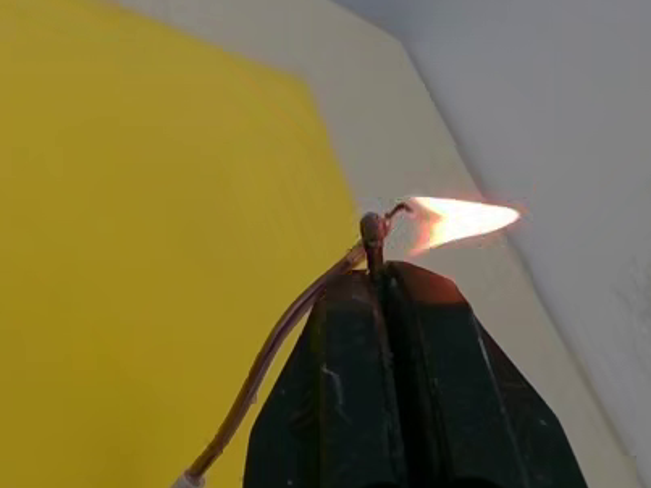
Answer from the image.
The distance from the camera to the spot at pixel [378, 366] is 70 millimeters.
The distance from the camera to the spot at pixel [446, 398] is 66 millimeters.
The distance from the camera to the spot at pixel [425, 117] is 689 millimeters.
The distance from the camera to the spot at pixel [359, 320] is 77 millimeters.
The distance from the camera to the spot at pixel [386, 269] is 93 millimeters.
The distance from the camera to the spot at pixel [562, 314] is 613 millimeters.
